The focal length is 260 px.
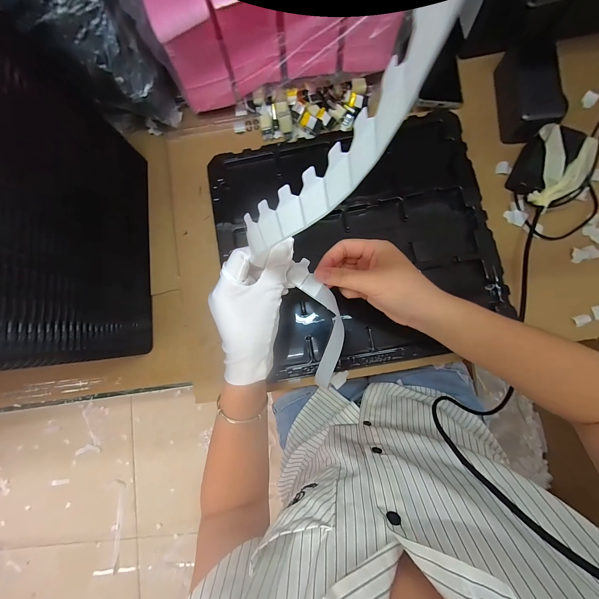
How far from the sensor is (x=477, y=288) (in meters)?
0.354

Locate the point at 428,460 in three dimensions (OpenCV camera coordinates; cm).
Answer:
(14.6, 18.2, 29.6)

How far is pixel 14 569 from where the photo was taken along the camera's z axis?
110.2 centimetres

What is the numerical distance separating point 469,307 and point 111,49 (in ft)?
1.802

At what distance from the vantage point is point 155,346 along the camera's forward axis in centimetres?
41.3

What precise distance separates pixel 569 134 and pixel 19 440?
1.980m

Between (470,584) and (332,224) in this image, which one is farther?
(332,224)

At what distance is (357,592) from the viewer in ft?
0.568

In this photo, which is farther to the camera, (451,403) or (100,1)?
(451,403)

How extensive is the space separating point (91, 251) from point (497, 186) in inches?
23.57

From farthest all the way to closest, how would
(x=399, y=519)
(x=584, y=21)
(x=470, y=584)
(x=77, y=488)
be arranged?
(x=77, y=488) > (x=584, y=21) > (x=399, y=519) > (x=470, y=584)

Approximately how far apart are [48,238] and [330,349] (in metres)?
0.364

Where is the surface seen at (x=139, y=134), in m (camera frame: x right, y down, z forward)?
(-0.282, -0.291, 0.463)

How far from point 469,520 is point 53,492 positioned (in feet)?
5.366

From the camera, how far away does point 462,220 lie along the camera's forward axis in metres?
0.365

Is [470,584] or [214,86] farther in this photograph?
[214,86]

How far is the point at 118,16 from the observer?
33.7 cm

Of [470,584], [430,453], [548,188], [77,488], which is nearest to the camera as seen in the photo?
[470,584]

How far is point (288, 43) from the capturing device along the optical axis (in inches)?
14.12

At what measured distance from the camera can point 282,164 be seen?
394 millimetres

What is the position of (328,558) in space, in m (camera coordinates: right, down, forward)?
(0.023, 0.203, 0.206)

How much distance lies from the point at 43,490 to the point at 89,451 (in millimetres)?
244

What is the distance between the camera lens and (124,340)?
0.393 meters
